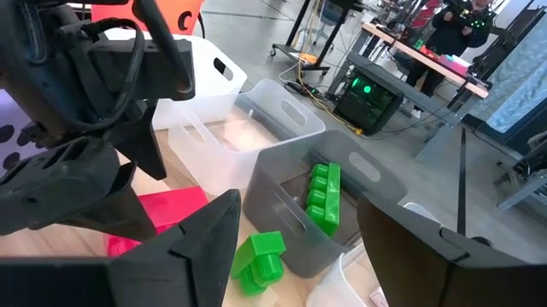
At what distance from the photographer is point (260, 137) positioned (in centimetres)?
47.0

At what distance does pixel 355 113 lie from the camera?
9.296ft

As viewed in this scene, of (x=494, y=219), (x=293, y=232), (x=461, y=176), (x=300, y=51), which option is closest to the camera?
(x=293, y=232)

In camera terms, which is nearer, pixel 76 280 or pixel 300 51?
pixel 76 280

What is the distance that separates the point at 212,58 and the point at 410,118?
3.44 meters

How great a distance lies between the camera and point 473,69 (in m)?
2.74

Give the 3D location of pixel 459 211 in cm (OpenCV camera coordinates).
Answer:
(162.0, 49.5, 240.4)

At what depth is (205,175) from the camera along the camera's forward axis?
1.086 ft

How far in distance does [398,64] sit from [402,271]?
3.87 m

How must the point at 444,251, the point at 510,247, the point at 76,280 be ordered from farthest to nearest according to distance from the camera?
the point at 510,247 → the point at 444,251 → the point at 76,280

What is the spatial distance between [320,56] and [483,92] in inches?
66.20

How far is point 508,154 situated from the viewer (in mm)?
4363

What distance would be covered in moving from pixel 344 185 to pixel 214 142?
0.780ft

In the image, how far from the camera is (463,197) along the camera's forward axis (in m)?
2.64

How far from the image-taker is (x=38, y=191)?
4.72 inches

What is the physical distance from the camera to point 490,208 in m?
2.69

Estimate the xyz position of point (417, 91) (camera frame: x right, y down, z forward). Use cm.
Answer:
(135.4, -59.1, 260.2)

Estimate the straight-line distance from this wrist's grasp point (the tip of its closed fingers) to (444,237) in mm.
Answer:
52

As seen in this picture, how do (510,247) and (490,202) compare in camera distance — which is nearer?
(510,247)

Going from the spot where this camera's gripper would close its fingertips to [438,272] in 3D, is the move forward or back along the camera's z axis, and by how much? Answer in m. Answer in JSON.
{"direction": "back", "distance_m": 0.048}

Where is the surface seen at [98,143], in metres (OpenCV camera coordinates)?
(-0.091, -0.006, 0.144)

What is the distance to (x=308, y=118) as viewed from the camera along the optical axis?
0.44 m

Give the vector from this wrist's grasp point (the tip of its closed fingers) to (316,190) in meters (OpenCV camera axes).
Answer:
(0.048, 0.031, 0.271)

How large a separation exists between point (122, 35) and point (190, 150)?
20.2 cm

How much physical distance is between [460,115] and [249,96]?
2.83m

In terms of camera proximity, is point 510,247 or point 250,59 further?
point 250,59

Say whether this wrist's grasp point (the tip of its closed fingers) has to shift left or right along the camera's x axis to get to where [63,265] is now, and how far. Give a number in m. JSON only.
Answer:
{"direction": "left", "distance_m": 0.037}
